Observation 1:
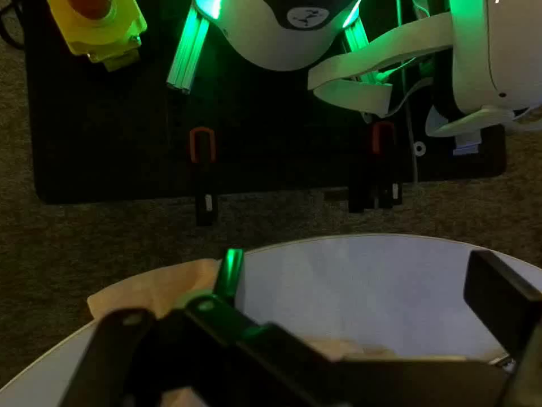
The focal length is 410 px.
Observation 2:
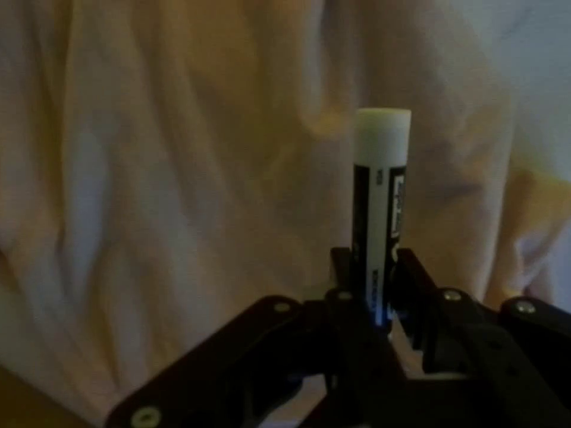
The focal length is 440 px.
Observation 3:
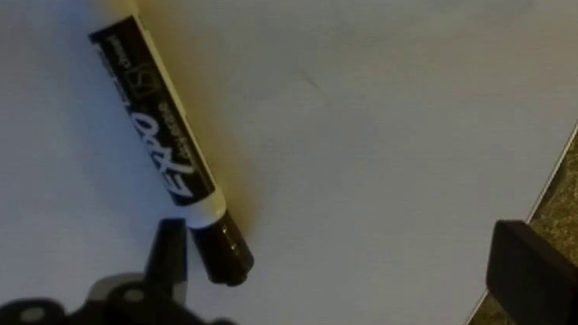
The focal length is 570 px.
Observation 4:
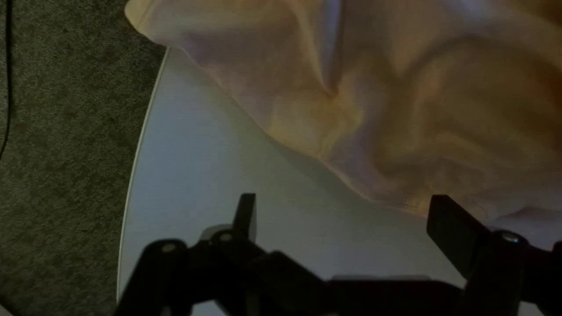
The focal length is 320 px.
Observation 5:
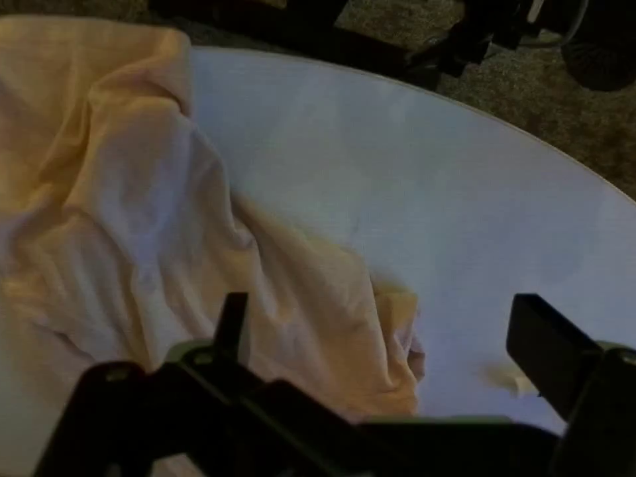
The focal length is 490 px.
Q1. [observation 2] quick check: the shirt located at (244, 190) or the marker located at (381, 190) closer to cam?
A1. The marker

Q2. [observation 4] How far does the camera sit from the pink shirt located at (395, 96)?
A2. 18.0 centimetres

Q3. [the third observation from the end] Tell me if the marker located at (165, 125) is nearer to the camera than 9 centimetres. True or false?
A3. False

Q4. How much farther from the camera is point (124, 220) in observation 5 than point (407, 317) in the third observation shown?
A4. 14.2 centimetres

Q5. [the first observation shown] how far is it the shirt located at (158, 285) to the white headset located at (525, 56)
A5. 47.3 centimetres

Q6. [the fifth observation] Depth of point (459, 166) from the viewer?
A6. 40.1 centimetres

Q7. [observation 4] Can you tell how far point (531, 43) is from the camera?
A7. 15.1 centimetres

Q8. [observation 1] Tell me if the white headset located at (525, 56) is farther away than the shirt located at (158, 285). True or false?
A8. False

